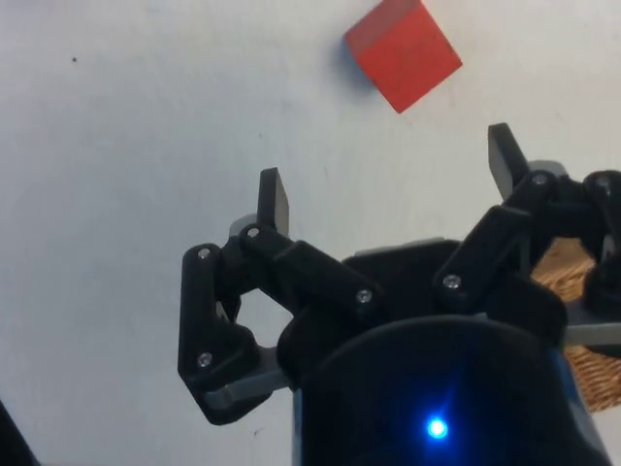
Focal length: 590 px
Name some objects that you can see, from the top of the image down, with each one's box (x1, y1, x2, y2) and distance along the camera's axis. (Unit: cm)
red cube: [345, 0, 462, 113]; 36.0 cm
brown wicker basket: [533, 240, 621, 412]; 45.6 cm

